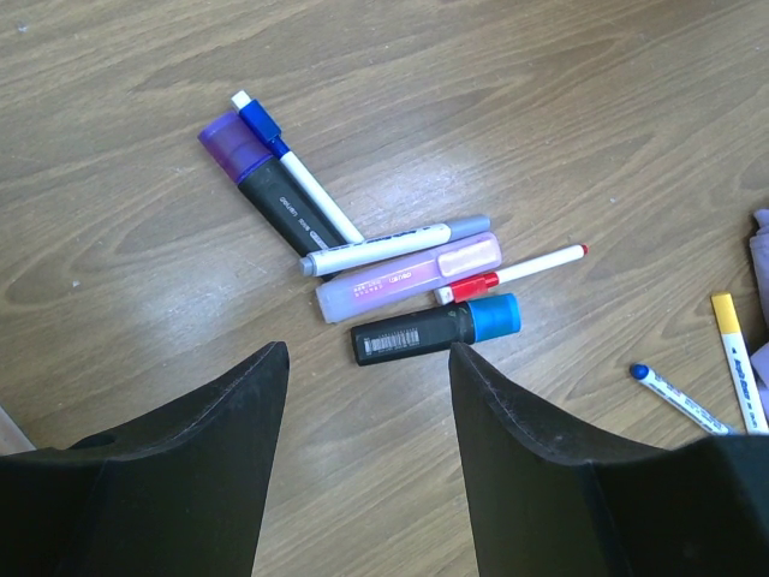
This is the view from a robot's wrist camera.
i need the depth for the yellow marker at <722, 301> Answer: around 348 millimetres
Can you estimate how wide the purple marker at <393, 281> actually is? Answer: around 23 millimetres
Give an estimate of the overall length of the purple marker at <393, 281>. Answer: around 116 millimetres
